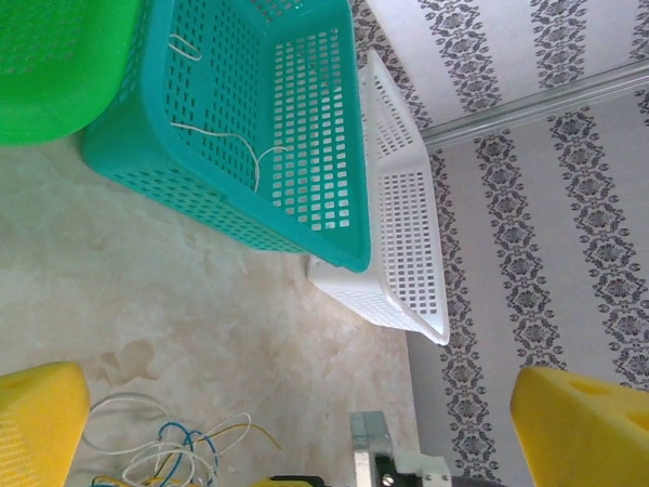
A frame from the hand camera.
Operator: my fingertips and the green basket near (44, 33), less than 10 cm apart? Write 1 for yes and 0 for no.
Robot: 0
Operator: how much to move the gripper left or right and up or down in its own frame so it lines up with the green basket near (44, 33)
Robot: left: 12.0 cm and up: 6.9 cm
